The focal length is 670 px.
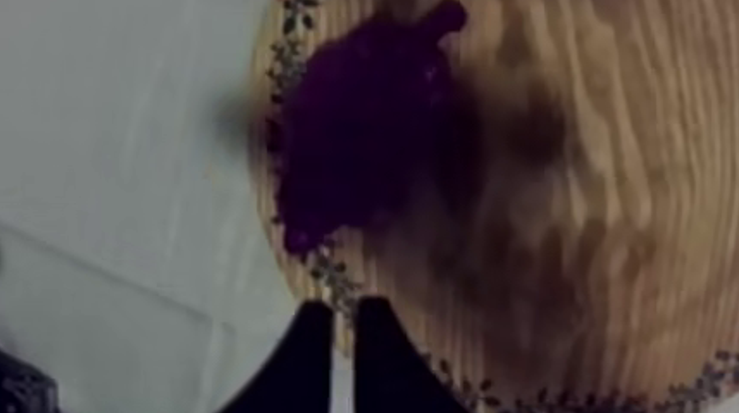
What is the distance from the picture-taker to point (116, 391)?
409mm

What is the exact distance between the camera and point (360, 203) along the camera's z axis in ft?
0.979

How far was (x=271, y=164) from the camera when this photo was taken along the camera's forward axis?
1.118 feet

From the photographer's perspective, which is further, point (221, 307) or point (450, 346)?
point (221, 307)

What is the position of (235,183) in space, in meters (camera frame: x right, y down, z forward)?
(-0.072, -0.012, 0.354)

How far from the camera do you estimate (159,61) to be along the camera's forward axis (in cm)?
35.3

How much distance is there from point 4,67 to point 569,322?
1.231 ft

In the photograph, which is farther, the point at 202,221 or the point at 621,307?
the point at 202,221

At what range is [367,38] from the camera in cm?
27.9

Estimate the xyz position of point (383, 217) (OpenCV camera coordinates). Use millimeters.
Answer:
(7, 6, 333)

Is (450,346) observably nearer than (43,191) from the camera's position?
Yes

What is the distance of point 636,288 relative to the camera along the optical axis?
0.305 meters

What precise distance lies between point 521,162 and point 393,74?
0.253 ft

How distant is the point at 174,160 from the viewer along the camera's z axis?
1.188 feet

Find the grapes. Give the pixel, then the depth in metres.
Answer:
(366,129), 0.284 metres

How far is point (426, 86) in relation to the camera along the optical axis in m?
0.283

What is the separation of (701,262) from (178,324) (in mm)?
289

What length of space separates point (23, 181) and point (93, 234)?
68mm
